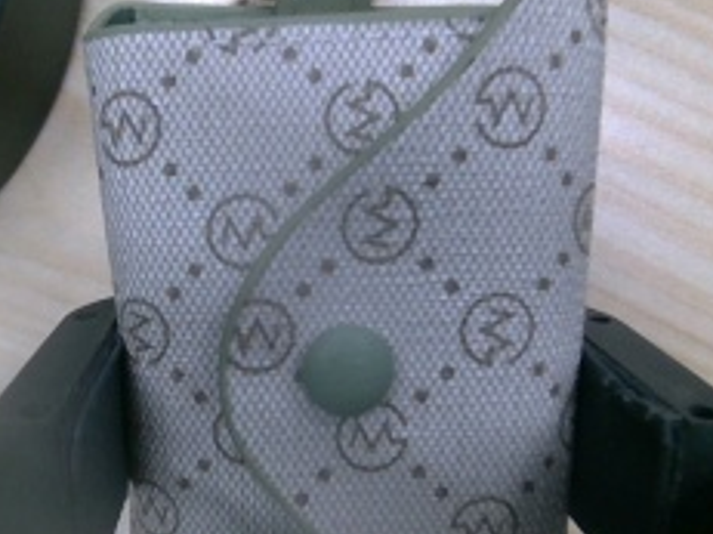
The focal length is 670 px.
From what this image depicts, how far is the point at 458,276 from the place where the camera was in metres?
0.077

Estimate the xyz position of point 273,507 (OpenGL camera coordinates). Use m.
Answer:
(-0.010, -0.029, -0.079)

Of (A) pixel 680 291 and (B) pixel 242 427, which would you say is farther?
(A) pixel 680 291

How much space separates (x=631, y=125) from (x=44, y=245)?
0.118 metres

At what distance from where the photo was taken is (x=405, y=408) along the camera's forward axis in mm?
79

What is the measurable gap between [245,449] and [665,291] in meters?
0.098

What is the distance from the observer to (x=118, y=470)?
0.264ft

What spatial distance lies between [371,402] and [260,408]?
13 millimetres

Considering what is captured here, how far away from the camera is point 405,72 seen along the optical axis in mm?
73

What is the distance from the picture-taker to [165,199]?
2.91 inches

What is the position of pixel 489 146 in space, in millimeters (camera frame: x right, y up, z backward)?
(14, 13, -75)

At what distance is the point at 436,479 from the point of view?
0.080 m

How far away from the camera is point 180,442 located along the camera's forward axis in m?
0.079

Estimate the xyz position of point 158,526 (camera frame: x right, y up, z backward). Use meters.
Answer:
(-0.025, -0.033, -0.081)

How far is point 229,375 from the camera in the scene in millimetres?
77

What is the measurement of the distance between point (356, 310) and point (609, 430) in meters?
0.033

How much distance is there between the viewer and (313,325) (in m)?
0.077

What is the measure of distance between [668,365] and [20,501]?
0.243 ft

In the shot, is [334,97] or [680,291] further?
[680,291]
